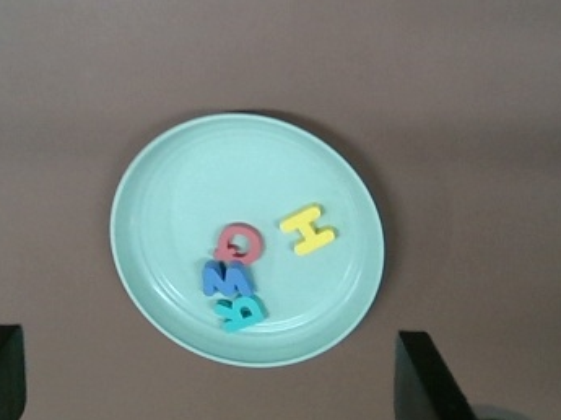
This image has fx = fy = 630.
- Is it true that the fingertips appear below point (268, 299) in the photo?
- Yes.
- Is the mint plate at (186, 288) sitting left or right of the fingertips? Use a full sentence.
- The lateral correction needed for the mint plate at (186, 288) is to the left.
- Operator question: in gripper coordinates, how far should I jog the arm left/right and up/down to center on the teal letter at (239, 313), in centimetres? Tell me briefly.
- Move the gripper 0.1 cm right and 11.1 cm down.
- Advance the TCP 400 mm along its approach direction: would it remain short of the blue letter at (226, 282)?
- No
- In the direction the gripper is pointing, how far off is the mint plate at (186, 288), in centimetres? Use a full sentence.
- Looking down the gripper's axis, the fingertips are behind the mint plate at (186, 288) by 32.3 cm.
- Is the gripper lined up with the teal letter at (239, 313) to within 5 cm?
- No
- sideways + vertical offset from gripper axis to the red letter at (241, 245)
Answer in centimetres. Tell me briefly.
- Go 0.3 cm right and 5.6 cm down.
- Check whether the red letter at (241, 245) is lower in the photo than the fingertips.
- No.
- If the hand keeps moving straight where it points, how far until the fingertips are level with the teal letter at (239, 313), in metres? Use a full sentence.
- The fingertips would come level with the teal letter at (239, 313) after a forward move of 0.312 m.
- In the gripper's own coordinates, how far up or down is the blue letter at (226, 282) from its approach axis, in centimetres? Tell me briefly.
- Shift 8.4 cm down.
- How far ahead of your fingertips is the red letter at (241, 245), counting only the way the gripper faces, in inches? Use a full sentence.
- The red letter at (241, 245) lies ahead of the gripper tips, along the gripper axis, by 12.1 in.
